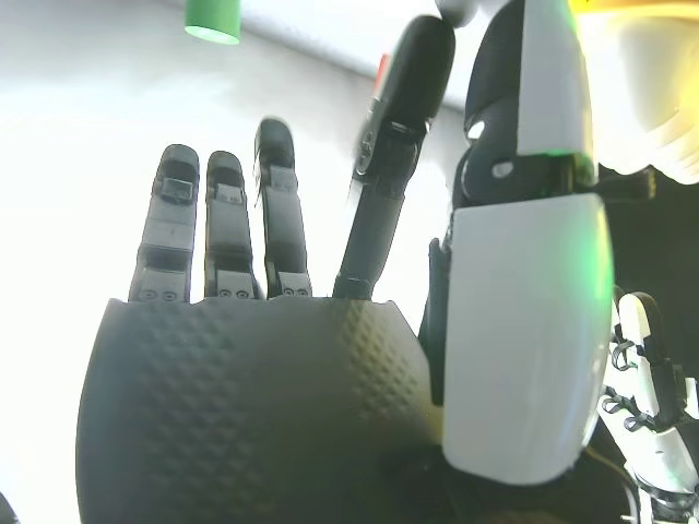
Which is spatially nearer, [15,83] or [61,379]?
[15,83]

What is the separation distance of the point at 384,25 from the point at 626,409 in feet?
1.084

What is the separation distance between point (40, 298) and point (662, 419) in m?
0.482

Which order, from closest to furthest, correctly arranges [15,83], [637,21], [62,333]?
[637,21] → [15,83] → [62,333]

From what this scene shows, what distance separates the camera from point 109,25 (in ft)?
0.765

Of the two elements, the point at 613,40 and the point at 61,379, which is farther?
the point at 61,379

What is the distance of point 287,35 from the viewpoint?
281 millimetres

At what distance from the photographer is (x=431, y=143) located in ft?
1.659

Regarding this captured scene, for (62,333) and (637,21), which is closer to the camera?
(637,21)

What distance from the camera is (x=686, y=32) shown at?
10.3 cm

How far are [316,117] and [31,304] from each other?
1.022 ft

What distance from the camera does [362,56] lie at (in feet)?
1.014

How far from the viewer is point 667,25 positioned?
103 mm

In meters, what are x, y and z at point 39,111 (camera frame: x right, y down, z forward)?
(-0.218, -0.119, 0.229)

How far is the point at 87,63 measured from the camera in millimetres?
235

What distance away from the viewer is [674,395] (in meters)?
0.232

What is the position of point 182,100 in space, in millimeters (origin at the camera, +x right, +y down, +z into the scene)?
(-140, -150, 282)

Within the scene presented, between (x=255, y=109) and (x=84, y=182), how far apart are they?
0.157 metres

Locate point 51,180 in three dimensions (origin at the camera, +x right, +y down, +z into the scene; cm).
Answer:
(-22.4, -7.6, 24.8)

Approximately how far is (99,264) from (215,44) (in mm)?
210

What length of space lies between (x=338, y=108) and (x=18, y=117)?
0.278 m

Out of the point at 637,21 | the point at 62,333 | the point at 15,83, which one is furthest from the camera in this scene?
the point at 62,333

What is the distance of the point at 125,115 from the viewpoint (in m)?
0.261
